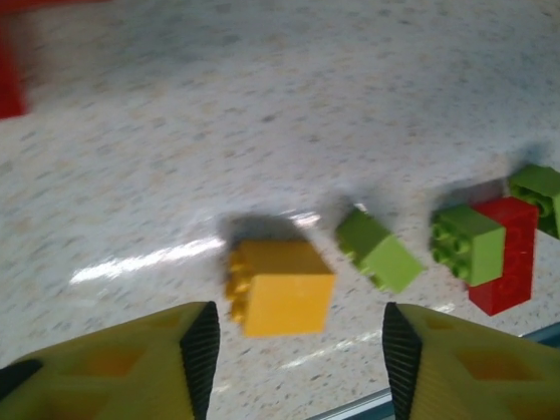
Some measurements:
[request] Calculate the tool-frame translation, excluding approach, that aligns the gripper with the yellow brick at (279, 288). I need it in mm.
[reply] 9 left / 44 down
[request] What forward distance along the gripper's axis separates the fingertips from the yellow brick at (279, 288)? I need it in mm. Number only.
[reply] 59
